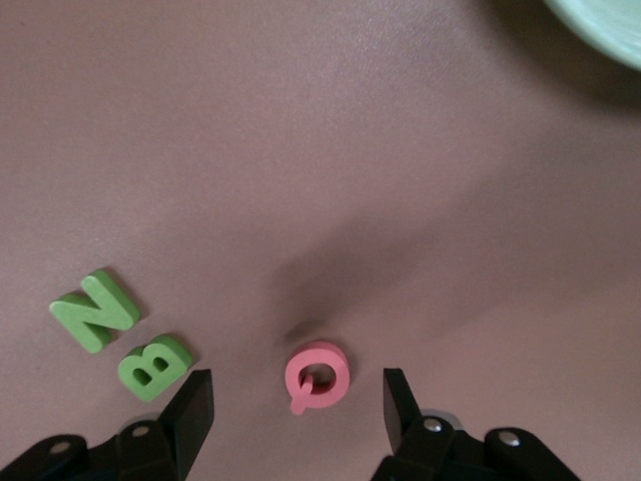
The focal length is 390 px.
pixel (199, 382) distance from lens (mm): 140
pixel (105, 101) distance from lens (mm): 169
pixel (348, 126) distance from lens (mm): 172
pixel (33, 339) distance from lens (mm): 192
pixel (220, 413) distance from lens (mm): 203
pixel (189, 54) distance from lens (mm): 165
